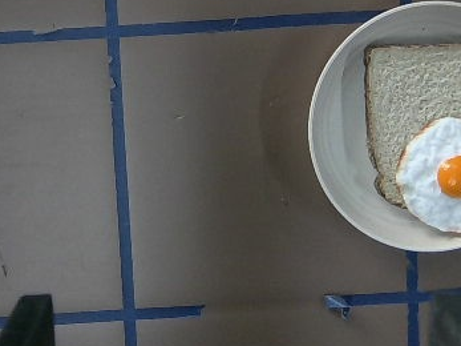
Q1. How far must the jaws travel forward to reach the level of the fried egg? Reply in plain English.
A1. About 321 mm, forward only.

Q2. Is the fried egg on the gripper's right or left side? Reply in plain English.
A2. Confirmed: right.

